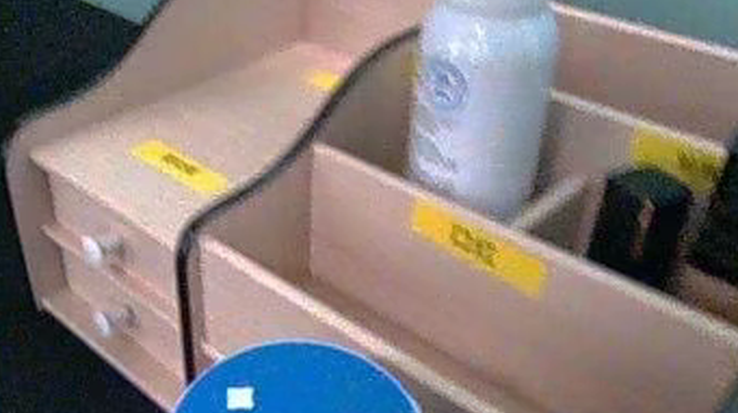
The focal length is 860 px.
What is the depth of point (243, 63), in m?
0.433
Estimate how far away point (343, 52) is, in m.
0.443
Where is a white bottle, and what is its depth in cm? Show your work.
Pixel: (490, 40)
Edges: (421, 45), (553, 67)
Size in pixels = √((553 - 421)² + (67 - 45)²) = 134 px
Actual size ≈ 4.2 cm
Distance = focal length × actual size / size in pixels = 860 × 4.2 / 134 = 27.0 cm
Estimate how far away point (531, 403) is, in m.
0.288
